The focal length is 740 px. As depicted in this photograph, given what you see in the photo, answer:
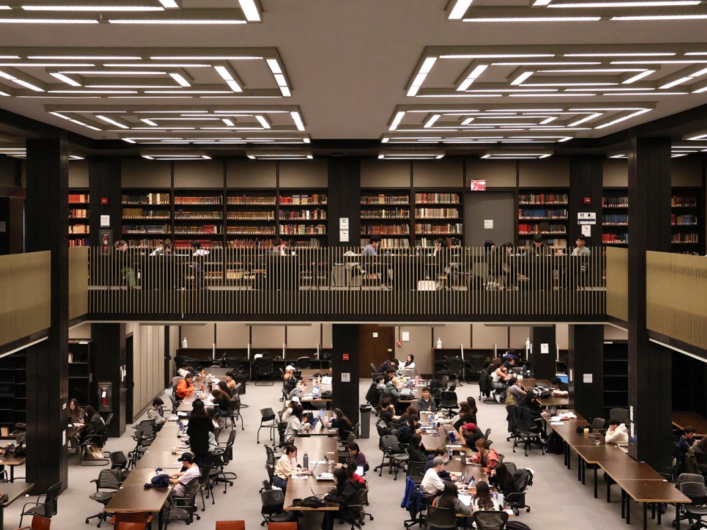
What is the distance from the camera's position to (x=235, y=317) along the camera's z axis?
14539 millimetres

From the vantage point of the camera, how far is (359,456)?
1209 centimetres

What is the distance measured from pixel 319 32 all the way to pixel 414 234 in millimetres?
11474

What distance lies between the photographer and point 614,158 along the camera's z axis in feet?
60.8

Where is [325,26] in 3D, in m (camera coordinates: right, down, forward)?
(-0.26, -2.17, 6.76)

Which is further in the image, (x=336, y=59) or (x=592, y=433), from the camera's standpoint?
(x=592, y=433)

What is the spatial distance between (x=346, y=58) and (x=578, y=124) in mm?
6175

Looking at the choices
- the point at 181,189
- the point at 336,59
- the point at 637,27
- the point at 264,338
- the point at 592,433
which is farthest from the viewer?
the point at 264,338

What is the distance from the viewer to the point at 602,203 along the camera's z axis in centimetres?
1762

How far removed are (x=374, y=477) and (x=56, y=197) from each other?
7.65 meters

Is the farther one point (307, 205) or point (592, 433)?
point (307, 205)

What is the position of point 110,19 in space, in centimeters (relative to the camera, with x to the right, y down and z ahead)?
(-205, -207, 625)

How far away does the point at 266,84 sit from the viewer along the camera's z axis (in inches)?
367

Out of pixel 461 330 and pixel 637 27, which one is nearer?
pixel 637 27

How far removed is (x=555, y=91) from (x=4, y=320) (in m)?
8.34

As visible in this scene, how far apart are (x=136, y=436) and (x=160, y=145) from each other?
5.94 metres

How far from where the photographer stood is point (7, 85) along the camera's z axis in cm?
917

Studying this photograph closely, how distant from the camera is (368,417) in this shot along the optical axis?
16567mm

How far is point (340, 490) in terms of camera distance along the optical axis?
1055cm

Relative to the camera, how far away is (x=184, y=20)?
6.24 metres

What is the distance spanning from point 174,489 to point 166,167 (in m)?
9.63

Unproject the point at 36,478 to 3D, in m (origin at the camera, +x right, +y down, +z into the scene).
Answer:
(-5.54, 3.73, 12.90)

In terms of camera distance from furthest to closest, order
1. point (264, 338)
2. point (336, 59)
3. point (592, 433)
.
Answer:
point (264, 338) > point (592, 433) > point (336, 59)
